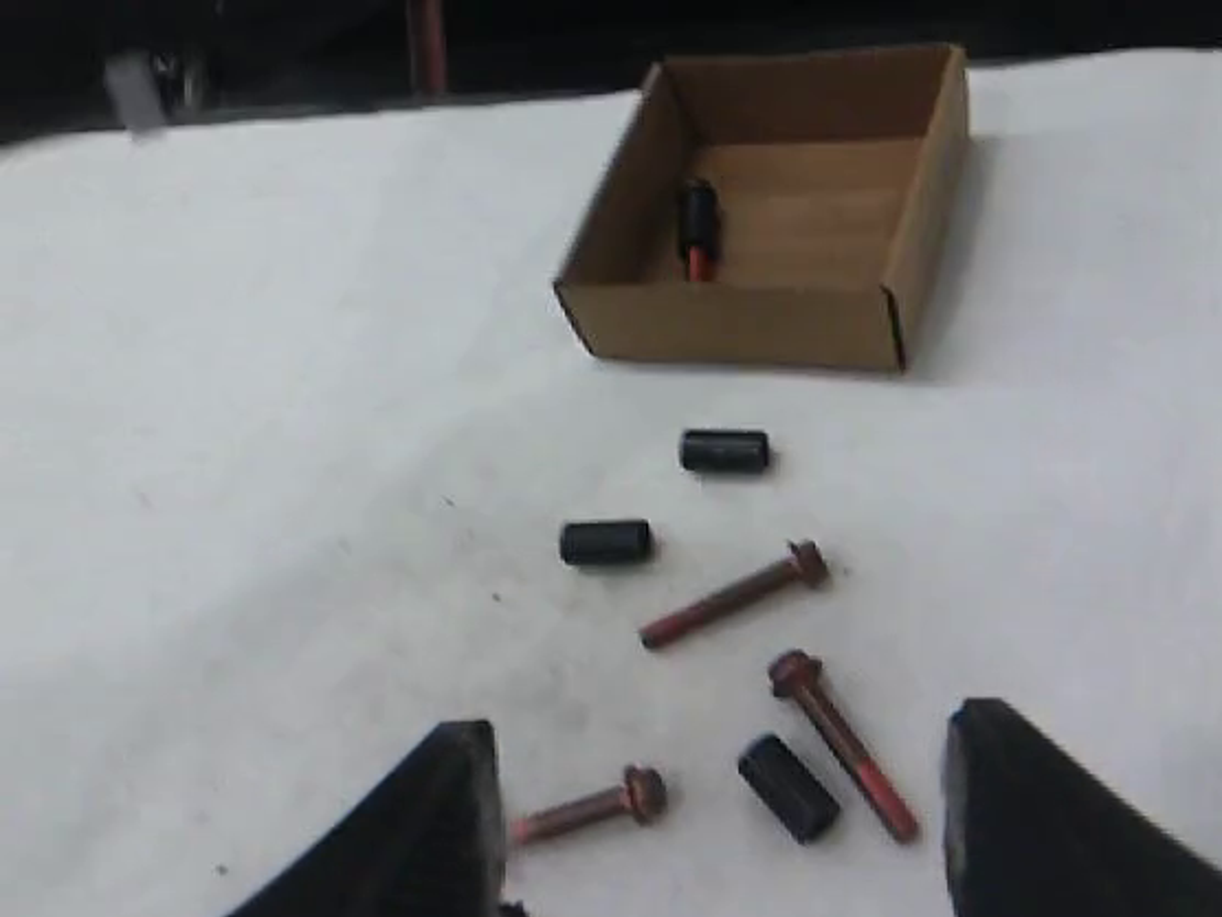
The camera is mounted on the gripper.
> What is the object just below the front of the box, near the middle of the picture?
It is a short black cylinder that looks like a sleeve.
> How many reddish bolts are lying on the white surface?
Three bolts
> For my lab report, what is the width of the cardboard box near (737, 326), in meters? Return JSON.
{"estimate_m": 0.163}
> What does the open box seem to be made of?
It seems to be made of brown cardboard.
